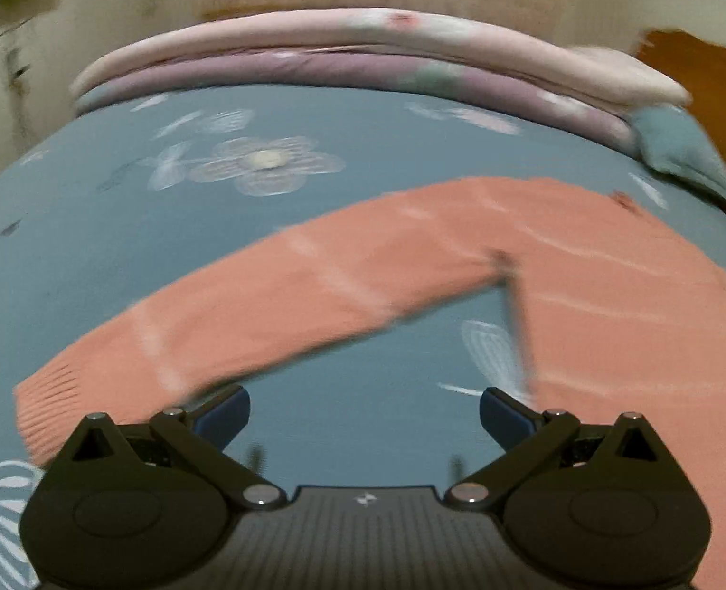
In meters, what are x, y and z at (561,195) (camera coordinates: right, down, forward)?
(0.274, -0.141, 0.422)

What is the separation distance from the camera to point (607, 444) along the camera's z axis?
0.067 metres

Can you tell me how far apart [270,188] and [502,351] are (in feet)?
0.923

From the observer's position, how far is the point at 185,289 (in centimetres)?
24.1

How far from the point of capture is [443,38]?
643 mm

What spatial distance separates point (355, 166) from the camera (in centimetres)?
41.2

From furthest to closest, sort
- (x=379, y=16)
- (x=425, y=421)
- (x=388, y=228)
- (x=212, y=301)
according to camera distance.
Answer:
(x=379, y=16)
(x=388, y=228)
(x=212, y=301)
(x=425, y=421)

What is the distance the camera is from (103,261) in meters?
0.264

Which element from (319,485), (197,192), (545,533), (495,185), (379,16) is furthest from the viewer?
(379,16)

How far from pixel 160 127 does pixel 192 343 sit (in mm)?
516

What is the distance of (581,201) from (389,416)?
42.8 centimetres

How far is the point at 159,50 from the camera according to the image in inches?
26.34

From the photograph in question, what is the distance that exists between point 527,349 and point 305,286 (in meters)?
0.165

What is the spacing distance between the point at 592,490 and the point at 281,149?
473mm

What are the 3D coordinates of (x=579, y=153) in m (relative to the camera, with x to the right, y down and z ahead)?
(0.467, -0.311, 0.615)

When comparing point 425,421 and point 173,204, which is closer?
point 425,421

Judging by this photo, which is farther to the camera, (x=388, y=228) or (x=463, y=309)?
(x=388, y=228)

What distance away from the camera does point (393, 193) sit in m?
0.348

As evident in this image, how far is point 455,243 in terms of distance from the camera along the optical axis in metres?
0.299

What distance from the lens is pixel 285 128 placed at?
19.36 inches

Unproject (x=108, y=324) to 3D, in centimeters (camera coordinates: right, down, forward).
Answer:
(-19.0, 2.0, 21.3)

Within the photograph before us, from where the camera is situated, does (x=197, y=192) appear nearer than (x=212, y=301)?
No

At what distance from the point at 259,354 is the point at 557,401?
0.635 ft
